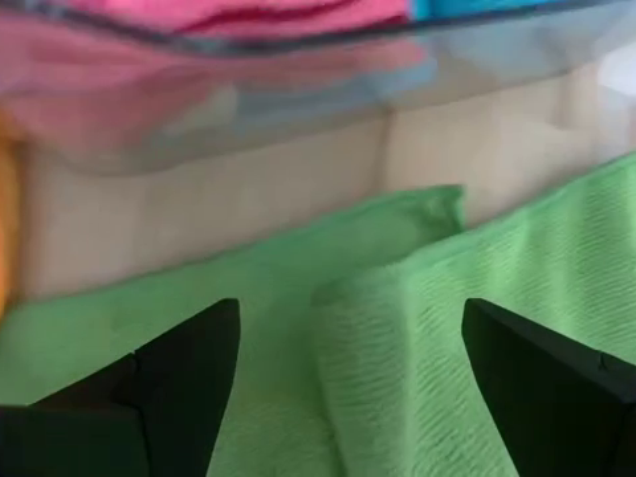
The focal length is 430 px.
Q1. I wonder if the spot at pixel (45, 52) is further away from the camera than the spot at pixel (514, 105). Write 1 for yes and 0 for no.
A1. 0

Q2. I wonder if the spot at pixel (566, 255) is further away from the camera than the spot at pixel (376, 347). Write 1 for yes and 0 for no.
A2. 1

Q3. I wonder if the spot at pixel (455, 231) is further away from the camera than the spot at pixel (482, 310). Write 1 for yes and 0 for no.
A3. 1

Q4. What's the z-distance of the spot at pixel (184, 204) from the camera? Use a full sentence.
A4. The camera's distance to the spot at pixel (184, 204) comes out to 13.8 cm.

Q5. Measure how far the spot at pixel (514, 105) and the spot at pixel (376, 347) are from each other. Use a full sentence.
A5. Between the spot at pixel (514, 105) and the spot at pixel (376, 347), the distance is 12.6 cm.

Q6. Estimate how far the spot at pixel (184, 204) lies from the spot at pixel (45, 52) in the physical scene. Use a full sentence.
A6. Measured in 3D, the distance from the spot at pixel (45, 52) to the spot at pixel (184, 204) is 7.5 cm.

